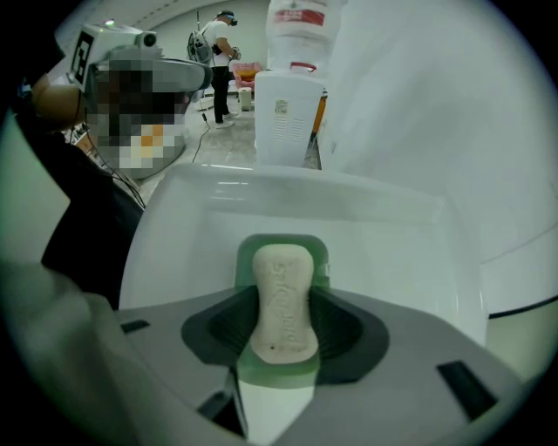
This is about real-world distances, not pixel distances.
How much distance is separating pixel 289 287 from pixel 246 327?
0.049 metres

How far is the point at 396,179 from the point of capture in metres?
0.342

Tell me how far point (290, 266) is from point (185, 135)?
2421mm

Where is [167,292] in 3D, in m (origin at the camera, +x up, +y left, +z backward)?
(-0.083, 0.134, -0.116)

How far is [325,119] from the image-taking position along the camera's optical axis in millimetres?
1144

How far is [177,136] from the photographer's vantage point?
1.187 meters

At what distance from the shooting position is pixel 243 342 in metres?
0.082

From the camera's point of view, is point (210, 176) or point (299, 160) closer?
point (210, 176)

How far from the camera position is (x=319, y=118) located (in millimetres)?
1298

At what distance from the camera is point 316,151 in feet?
4.523

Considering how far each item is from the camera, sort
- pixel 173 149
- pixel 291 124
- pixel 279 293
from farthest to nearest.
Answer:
pixel 173 149 > pixel 291 124 > pixel 279 293

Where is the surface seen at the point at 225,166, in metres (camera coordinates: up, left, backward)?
(0.066, 0.066, -0.143)

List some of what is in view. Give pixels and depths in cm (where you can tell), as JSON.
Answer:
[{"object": "green soap dish", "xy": [281, 239], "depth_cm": 11.7}, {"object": "person", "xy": [216, 53]}]

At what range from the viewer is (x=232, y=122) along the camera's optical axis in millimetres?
1614

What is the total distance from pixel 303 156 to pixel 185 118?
2868mm

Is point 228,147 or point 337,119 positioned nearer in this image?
point 337,119

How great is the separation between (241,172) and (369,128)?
2.250 feet

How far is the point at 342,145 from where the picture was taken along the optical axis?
777mm
